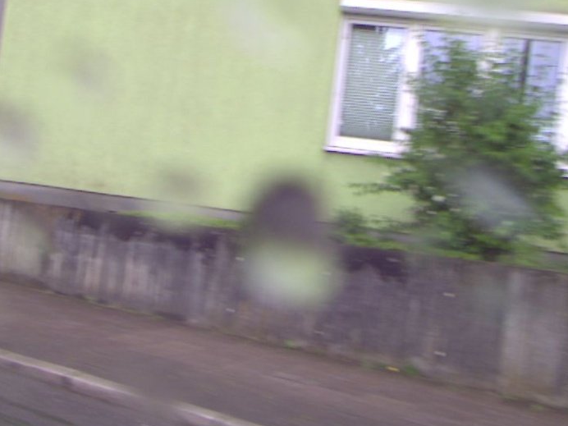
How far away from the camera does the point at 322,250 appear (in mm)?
8220

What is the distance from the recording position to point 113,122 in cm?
1030

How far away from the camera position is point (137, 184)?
10245 millimetres

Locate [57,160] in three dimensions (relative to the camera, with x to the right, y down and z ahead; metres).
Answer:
(-2.96, -0.66, 10.36)

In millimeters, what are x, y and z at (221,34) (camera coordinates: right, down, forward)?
(-809, -2177, 10222)

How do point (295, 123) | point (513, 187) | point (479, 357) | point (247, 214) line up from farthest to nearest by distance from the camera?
point (295, 123) → point (247, 214) → point (513, 187) → point (479, 357)

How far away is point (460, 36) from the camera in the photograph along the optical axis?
8293 millimetres

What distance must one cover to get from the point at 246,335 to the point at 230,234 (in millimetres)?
1049

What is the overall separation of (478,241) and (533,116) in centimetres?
126

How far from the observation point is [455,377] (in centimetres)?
755

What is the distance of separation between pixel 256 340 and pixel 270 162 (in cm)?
254

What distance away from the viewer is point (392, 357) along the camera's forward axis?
782 cm

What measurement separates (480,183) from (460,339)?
149 cm

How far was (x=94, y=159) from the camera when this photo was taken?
10297 millimetres

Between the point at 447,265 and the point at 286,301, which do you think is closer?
the point at 447,265

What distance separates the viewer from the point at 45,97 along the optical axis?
10382mm

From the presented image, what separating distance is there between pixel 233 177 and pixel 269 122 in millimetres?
812

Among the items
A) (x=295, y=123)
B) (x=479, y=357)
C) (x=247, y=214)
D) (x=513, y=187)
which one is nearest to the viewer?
(x=479, y=357)

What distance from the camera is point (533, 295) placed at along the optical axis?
7.32 metres

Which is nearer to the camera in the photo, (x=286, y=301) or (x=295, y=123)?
(x=286, y=301)

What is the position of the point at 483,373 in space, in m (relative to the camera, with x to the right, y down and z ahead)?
(1.76, 1.38, 7.46)

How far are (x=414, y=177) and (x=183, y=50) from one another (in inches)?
150

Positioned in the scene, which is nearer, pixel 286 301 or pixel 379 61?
pixel 286 301
